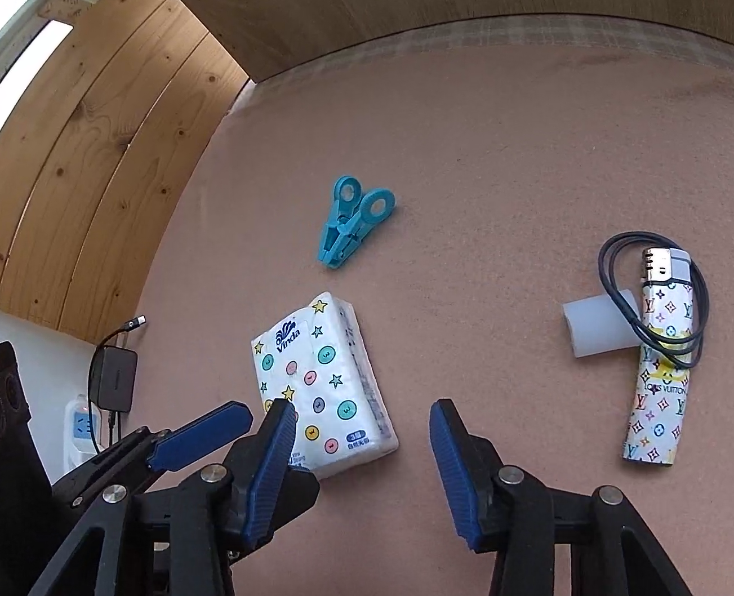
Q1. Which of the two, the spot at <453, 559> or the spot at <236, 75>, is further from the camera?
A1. spot at <236, 75>

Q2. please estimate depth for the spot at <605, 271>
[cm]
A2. 11.8

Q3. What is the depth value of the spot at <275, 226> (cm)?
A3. 23.4

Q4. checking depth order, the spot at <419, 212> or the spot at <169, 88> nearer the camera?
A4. spot at <419, 212>

